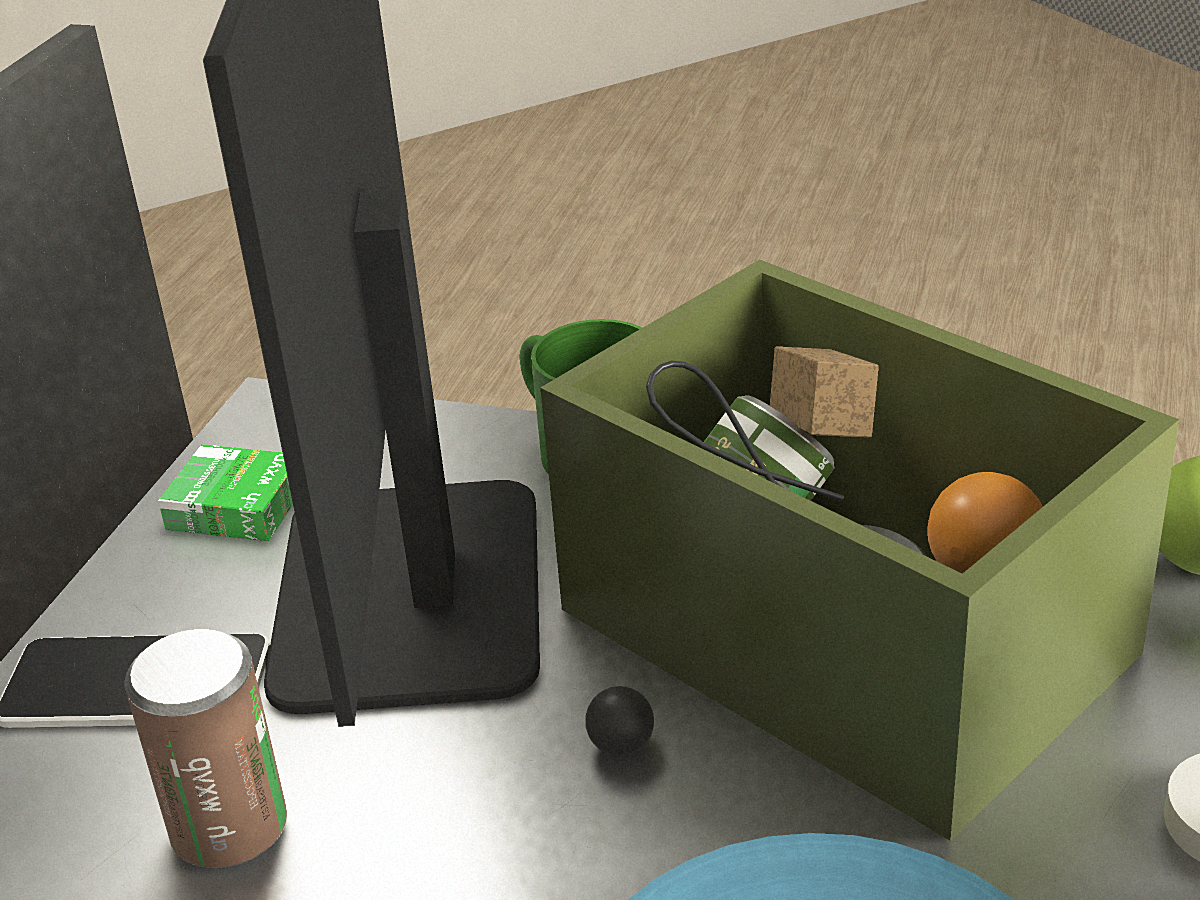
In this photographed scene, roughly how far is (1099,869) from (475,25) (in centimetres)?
332.2

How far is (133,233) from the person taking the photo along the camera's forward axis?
131.6 cm

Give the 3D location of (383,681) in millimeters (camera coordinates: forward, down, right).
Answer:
(1043, 141, -132)

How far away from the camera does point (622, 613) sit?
105.5 cm

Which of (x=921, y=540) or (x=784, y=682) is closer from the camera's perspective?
(x=784, y=682)

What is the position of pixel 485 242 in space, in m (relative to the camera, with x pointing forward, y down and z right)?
(3.555, -0.431, -0.238)

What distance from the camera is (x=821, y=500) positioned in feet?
3.82

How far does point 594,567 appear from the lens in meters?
1.05

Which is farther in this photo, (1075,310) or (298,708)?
(1075,310)

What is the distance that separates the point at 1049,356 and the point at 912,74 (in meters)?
1.31

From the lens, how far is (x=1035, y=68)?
4124 millimetres

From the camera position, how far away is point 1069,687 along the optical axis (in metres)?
0.97

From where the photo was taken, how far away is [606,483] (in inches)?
39.51

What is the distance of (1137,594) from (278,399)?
53.6 cm

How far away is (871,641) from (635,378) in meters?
0.24

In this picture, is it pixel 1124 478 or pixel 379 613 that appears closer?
pixel 1124 478

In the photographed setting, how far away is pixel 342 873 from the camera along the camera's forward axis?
0.93 m
